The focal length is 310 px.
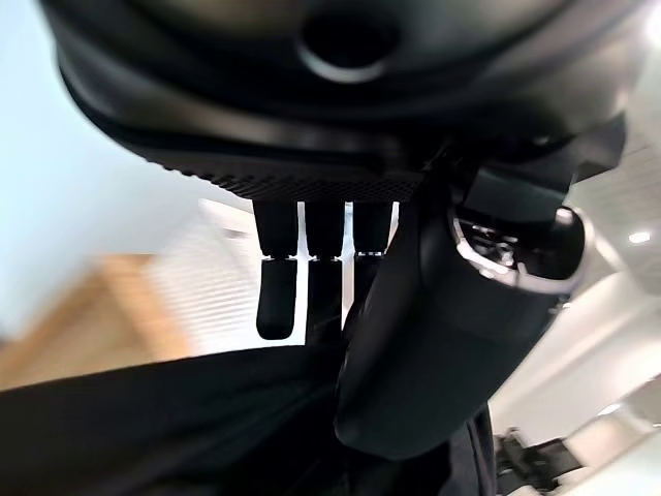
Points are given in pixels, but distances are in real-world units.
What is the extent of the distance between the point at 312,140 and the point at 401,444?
8.0 centimetres

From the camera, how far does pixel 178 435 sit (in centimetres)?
8.9

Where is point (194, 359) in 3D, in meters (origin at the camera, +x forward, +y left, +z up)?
(0.098, 0.047, -0.031)

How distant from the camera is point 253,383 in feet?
0.311

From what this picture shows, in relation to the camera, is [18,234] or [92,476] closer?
[92,476]

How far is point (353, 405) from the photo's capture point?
0.081 m

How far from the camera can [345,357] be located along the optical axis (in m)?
0.090

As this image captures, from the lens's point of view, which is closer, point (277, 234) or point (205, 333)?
point (277, 234)

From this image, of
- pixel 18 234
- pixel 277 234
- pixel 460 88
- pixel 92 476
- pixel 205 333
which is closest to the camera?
pixel 460 88

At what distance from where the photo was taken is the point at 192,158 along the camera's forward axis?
65 millimetres

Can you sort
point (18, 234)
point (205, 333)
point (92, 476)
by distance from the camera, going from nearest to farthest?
1. point (92, 476)
2. point (205, 333)
3. point (18, 234)

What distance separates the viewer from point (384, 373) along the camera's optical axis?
7.2 centimetres

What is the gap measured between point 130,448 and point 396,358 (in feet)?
0.248

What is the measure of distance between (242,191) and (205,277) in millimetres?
346

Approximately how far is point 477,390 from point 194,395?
7.8cm

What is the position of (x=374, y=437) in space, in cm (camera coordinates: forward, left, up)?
(8.3, -0.7, -4.7)

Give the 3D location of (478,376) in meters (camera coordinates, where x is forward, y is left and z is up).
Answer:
(0.067, -0.028, -0.025)

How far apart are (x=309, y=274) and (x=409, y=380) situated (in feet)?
0.258

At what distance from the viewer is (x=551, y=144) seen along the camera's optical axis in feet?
0.183

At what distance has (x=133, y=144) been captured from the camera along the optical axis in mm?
61

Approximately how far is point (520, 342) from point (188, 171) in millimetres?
79

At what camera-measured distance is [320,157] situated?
0.212 ft
